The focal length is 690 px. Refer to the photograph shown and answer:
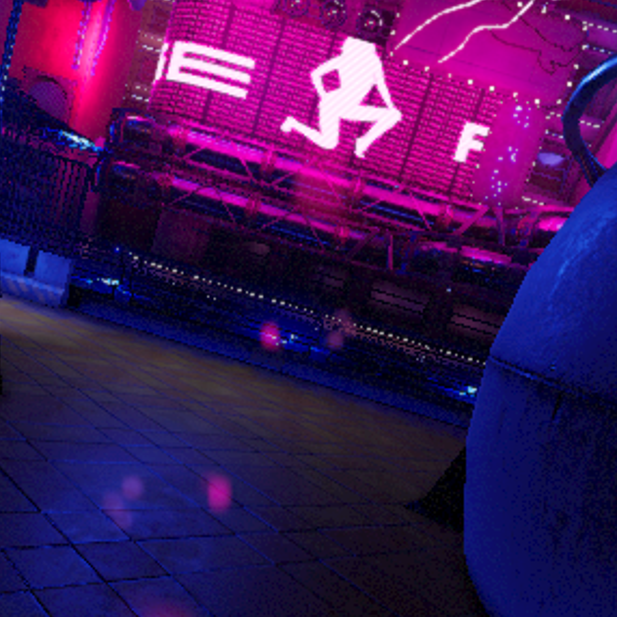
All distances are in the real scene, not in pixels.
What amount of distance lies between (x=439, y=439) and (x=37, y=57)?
46.8 metres

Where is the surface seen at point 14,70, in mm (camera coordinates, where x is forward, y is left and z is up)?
(48951, 20587, 16177)

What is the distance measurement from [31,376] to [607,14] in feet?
141

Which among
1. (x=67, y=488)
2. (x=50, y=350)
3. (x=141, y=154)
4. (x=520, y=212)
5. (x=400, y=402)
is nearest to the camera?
(x=67, y=488)

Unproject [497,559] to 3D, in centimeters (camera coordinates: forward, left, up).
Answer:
(458, -126, -171)

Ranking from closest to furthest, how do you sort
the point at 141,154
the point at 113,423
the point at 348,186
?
the point at 113,423 → the point at 348,186 → the point at 141,154

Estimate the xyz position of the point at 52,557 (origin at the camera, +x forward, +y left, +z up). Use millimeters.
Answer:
(3642, 1451, -1416)

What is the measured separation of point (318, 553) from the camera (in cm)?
496

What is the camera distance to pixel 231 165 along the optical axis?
3921cm

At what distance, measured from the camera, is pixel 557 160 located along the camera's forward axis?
4243 cm

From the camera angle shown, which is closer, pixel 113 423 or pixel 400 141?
pixel 113 423

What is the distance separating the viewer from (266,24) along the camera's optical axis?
40.0 meters

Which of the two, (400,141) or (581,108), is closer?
(581,108)

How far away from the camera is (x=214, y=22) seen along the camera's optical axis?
131 feet

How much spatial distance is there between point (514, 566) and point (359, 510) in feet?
7.19

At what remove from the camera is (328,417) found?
10.6 metres

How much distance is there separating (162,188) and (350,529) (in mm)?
34763

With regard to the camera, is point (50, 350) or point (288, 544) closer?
point (288, 544)

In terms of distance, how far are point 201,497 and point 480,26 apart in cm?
3931

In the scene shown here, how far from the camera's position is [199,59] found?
40136 millimetres

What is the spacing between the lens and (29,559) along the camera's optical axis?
11.6 ft

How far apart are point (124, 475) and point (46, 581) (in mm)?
1934

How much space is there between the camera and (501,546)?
4.53 meters
